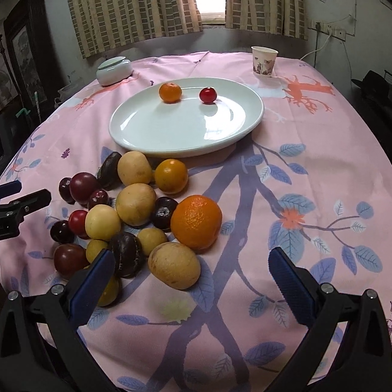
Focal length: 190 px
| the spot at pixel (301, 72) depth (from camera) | 412 mm |
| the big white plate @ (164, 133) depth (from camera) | 273 mm |
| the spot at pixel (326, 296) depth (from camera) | 56 mm |
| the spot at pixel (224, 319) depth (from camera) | 126 mm |
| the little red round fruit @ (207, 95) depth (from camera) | 297 mm |
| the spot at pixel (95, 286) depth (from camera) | 77 mm |
